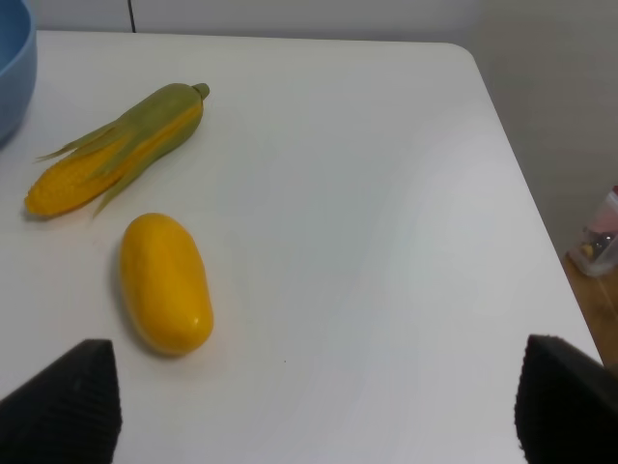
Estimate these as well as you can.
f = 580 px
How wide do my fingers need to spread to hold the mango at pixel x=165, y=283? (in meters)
0.059 m
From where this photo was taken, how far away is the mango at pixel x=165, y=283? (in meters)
0.381 m
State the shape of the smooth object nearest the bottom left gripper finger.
It is oblong with rounded ends.
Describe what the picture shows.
A white table holds what looks like a toy ear of corn with green husks and a smooth yellow-orange oblong object, with part of a blue object at the left edge and dark gripper fingers at the lower corners.
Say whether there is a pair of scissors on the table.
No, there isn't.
